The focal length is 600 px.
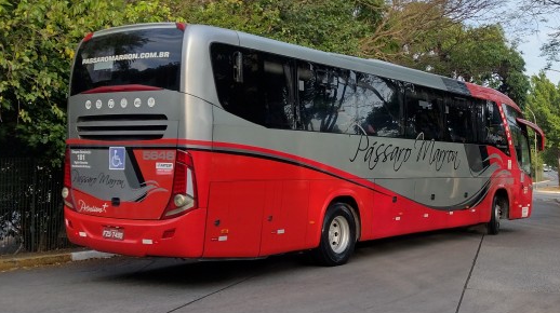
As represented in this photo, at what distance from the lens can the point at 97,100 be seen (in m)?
8.07

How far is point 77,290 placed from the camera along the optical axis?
7667 millimetres

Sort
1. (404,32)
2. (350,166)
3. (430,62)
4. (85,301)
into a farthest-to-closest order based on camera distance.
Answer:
1. (430,62)
2. (404,32)
3. (350,166)
4. (85,301)

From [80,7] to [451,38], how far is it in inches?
824

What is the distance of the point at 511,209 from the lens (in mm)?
15568

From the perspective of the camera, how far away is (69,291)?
7.61 m

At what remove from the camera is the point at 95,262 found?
10.3m

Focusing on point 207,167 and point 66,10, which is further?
point 66,10

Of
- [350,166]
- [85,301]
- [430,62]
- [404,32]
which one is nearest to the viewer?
[85,301]

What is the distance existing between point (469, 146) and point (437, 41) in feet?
41.3

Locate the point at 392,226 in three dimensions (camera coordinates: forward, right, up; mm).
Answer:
(11173, 2077, -1285)

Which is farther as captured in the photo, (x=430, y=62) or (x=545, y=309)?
(x=430, y=62)

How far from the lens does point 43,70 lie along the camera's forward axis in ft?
31.0

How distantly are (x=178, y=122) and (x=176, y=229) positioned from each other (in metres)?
1.32

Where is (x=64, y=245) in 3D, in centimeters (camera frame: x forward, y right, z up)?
(1164, -424, -175)

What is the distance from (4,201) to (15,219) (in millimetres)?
449

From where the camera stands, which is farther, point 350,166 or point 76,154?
point 350,166

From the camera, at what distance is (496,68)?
37763 millimetres

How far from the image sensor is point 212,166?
24.7 ft

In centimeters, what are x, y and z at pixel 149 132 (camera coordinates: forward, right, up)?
(760, -166, 31)

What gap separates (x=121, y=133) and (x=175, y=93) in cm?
100

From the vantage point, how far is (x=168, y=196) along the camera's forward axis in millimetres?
7417

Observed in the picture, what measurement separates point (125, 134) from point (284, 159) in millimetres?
2278
